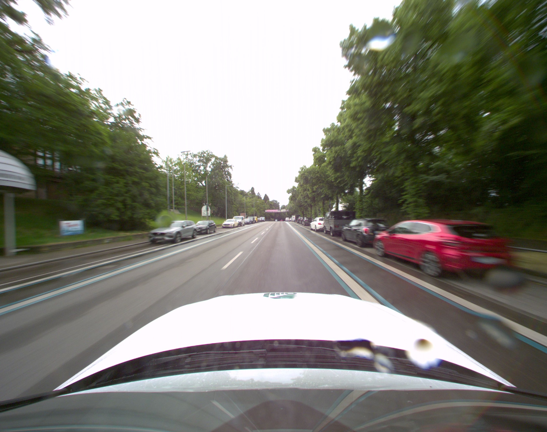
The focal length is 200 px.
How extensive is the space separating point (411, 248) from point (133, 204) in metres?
18.6

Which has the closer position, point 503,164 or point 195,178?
point 503,164

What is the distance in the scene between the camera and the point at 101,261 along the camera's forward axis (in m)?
8.18

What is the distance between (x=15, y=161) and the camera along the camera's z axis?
26.7 ft

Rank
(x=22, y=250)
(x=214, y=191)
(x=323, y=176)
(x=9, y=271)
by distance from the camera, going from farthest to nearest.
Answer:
(x=214, y=191), (x=323, y=176), (x=22, y=250), (x=9, y=271)

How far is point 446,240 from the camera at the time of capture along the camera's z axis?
483cm

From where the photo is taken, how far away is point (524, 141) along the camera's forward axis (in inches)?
398

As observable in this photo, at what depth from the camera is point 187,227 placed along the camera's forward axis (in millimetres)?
15655

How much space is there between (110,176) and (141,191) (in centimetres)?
224

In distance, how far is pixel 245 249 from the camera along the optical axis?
375 inches

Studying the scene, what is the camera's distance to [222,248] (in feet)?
33.4

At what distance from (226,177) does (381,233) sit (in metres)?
54.9

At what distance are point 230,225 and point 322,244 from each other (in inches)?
924

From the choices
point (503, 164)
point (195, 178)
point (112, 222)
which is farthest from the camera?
point (195, 178)

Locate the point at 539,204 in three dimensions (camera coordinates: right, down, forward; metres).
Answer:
(12.43, -0.48, 9.70)

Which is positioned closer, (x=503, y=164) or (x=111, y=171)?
(x=503, y=164)

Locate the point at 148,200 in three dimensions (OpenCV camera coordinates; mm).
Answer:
(-11313, -1194, 17907)

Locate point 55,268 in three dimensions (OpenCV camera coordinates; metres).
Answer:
(-7.91, 1.88, 7.29)

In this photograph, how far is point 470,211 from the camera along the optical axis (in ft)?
44.2

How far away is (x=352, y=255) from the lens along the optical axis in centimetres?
789

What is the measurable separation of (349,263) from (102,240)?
48.8 feet

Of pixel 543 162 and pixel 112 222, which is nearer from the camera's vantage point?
pixel 543 162

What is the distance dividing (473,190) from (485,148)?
3064 millimetres
